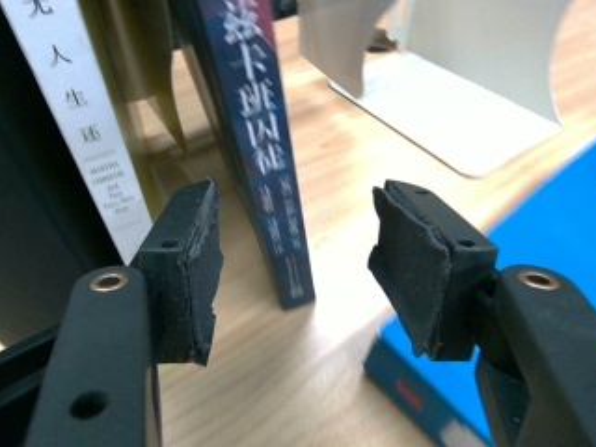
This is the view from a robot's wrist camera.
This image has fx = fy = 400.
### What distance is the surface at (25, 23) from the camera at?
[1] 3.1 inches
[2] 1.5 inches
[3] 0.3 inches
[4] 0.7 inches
1

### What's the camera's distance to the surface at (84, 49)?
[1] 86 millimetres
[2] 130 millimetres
1

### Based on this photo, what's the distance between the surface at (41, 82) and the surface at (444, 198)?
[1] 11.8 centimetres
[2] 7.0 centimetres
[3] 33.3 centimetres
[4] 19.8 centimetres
4

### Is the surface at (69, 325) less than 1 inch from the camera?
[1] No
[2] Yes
1

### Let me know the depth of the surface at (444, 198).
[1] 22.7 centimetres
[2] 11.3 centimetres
1

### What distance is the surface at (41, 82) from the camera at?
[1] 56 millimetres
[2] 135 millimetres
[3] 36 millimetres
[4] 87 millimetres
4

